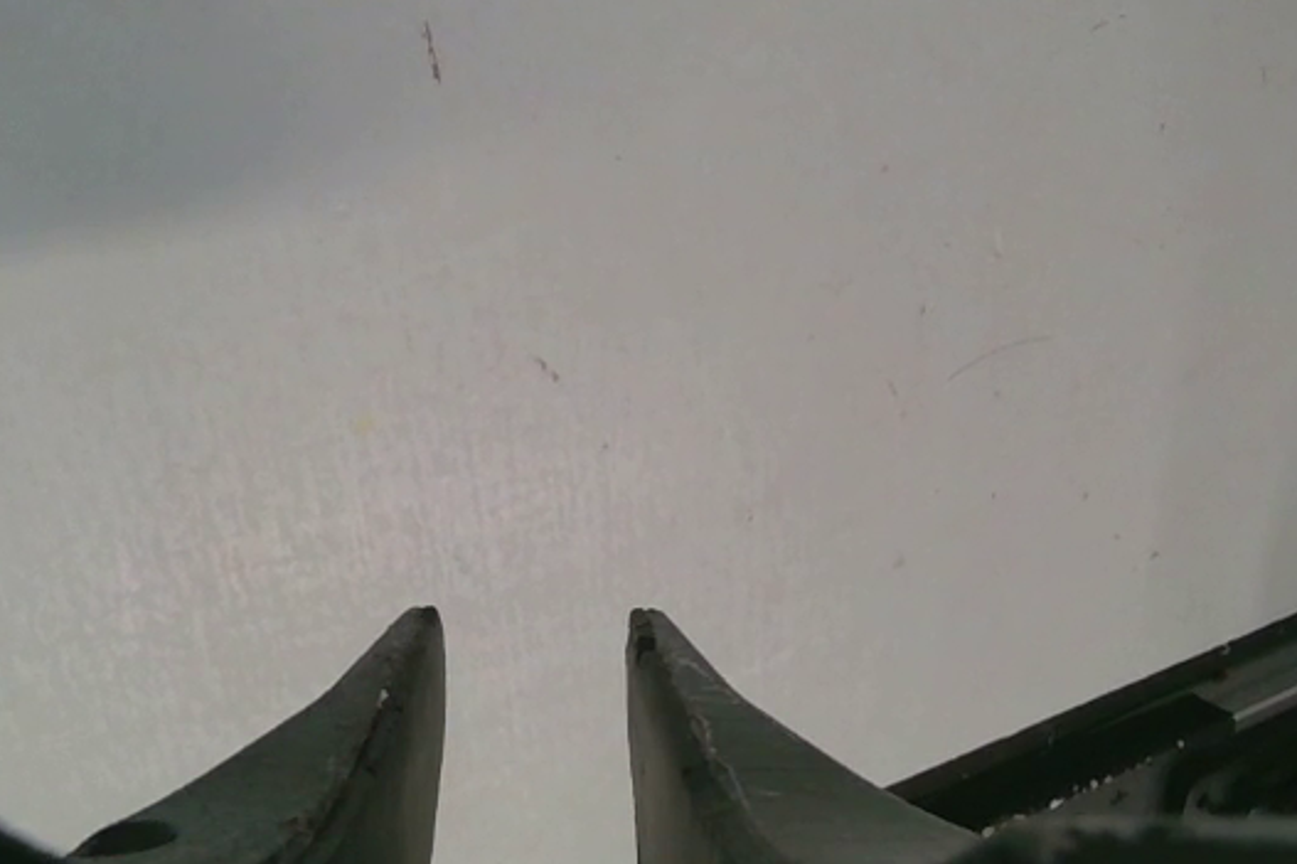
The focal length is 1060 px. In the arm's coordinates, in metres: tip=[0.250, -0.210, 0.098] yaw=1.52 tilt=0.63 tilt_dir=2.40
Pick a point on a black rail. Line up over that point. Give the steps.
Black rail: pixel (1268, 722)
Going straight down, the gripper lands at: (357, 436)
Gap right in the picture: about 0.373 m
Gap up in the picture: about -0.181 m
Picture right, in the arm's axes = (cos(yaw), sin(yaw)) = (cos(1.52), sin(1.52)) = (0.051, 0.999)
Picture up, in the arm's axes = (-sin(yaw), cos(yaw)) = (-0.999, 0.051)
Move = gap right * picture right + gap up * picture up = 0.373 * (0.051, 0.999) + (-0.181) * (-0.999, 0.051) = (0.200, 0.363) m
New position = tip + move = (0.250, -0.210) + (0.200, 0.363) = (0.450, 0.153) m
Distance to move = sqrt(0.200^2 + 0.363^2) = 0.414 m
Lined up to begin with (within 0.02 m)? 0.414 >= 0.02, so no
